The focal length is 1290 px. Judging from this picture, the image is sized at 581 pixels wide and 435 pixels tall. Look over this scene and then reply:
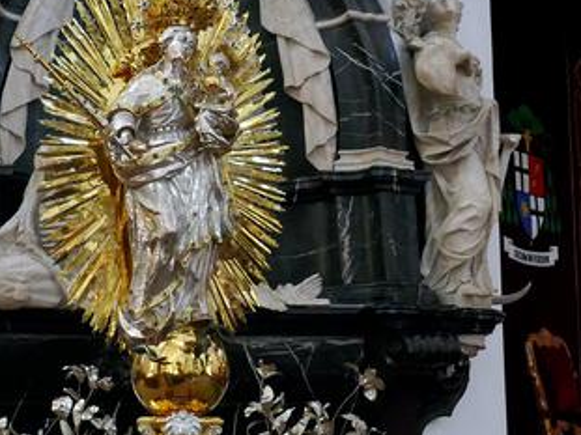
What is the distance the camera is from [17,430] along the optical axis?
4.49 metres

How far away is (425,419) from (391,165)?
3.07ft

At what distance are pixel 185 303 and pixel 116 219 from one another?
1.45 ft

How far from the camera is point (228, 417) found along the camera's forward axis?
4542 mm

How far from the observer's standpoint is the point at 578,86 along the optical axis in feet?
25.7

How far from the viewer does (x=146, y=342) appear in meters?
3.75

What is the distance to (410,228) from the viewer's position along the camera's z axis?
4.64 metres

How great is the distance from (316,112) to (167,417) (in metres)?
1.58

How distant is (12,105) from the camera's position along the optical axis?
15.1 ft

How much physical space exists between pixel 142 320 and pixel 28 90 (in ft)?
4.12

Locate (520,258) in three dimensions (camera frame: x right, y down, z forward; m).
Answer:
(1.27, 0.23, 7.29)

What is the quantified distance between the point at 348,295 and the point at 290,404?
1.43 feet

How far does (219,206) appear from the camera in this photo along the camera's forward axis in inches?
153

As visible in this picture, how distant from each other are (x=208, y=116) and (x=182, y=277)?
0.49 m

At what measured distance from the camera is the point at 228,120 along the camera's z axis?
388 cm

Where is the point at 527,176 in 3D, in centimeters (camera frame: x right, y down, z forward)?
(134, -24, 747)

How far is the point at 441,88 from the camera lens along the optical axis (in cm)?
473

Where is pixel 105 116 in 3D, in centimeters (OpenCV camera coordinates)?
(-58, -32, 400)
